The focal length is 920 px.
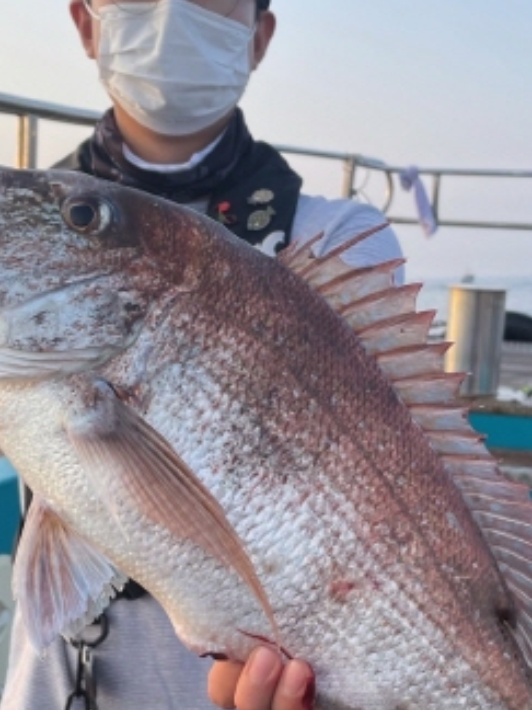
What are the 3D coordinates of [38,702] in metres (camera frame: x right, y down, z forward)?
(-0.38, 0.58, 1.51)

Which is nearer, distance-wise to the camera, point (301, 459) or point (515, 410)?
point (301, 459)

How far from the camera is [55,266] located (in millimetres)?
1173

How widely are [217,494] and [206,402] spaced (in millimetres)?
114

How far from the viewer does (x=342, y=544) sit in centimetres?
114

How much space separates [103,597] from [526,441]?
435 cm

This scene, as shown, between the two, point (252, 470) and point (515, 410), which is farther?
point (515, 410)

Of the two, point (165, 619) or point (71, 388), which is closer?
point (71, 388)

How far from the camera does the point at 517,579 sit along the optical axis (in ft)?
4.17

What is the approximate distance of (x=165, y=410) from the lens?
1135mm

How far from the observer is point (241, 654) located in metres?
1.14

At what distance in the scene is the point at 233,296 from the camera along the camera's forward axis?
118 centimetres

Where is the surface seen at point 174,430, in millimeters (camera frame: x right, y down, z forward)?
(-113, 94, 1130)

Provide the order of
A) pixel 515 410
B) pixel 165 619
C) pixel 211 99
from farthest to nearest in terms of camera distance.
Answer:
pixel 515 410
pixel 211 99
pixel 165 619

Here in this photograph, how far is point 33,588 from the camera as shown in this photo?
123cm

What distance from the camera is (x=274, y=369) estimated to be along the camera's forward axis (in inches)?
45.7

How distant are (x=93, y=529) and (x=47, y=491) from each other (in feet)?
0.24

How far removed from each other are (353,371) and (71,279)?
14.8 inches

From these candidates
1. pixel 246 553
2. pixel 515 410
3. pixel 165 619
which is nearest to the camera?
pixel 246 553

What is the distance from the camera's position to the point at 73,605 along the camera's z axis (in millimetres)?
1226

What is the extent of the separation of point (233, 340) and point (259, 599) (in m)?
0.32

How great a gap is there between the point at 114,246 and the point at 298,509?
0.41 m

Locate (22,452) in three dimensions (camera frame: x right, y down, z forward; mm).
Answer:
(-300, 122, 1139)
